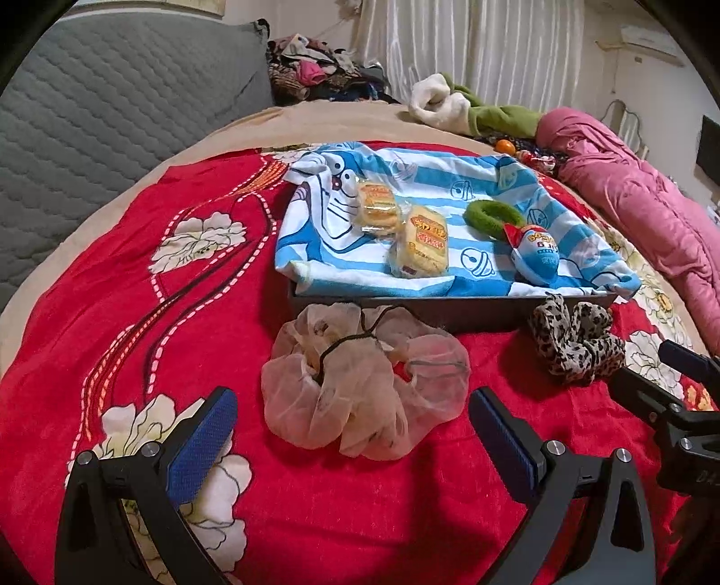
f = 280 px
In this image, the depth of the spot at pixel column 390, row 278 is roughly 16.4 centimeters.
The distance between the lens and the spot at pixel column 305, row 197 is 20.7 centimeters.
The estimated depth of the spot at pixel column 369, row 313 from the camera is 13.3 centimeters.
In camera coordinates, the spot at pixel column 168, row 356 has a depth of 14.5 centimeters.
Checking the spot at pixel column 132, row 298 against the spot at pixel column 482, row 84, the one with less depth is the spot at pixel column 132, row 298.
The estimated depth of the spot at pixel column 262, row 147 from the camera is 48.7 centimeters.
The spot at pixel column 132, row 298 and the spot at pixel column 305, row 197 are 16.3 centimeters apart.
